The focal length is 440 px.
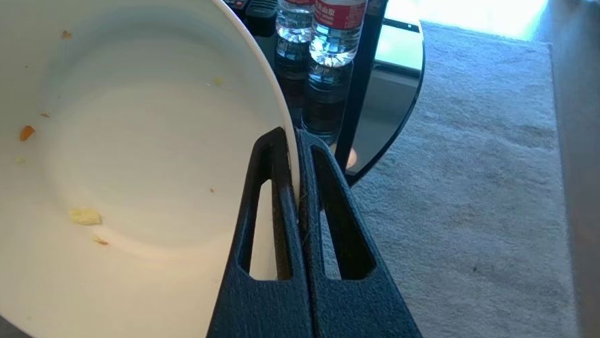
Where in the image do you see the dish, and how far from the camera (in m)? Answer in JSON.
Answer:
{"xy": [90, 144], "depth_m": 0.168}

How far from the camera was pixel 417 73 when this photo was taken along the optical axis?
2.055ft

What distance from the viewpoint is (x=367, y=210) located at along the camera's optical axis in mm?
1000

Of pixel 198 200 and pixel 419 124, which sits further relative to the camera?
pixel 419 124

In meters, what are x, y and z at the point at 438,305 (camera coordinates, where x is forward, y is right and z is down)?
(0.873, 0.259, 0.260)

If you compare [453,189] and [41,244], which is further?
[453,189]

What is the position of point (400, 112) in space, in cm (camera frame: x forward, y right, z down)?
(56.8, 12.4, -7.1)

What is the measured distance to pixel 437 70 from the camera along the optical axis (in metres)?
1.331

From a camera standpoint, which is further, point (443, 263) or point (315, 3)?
point (443, 263)

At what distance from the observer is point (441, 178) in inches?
42.27

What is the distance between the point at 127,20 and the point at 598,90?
1.506m

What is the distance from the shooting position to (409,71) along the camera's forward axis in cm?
62.8

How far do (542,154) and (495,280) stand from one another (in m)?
0.404

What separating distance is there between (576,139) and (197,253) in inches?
50.27

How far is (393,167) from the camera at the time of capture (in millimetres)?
1085

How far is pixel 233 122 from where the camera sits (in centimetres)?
15.7

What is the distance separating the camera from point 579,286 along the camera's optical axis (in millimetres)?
930

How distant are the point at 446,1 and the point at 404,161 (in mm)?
806
